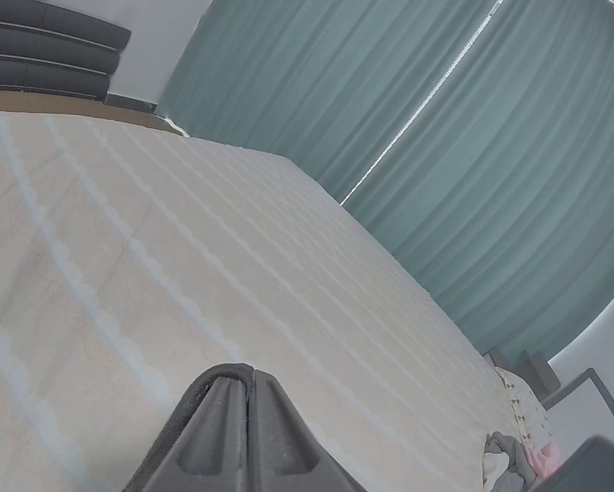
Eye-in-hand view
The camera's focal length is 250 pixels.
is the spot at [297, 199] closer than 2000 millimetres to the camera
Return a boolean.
true
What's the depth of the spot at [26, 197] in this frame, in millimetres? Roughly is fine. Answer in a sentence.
The camera is 148 millimetres from the spot at [26, 197].
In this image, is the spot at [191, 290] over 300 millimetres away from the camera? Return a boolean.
false
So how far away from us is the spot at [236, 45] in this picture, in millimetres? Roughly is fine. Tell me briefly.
Roughly 1396 millimetres from the viewpoint.
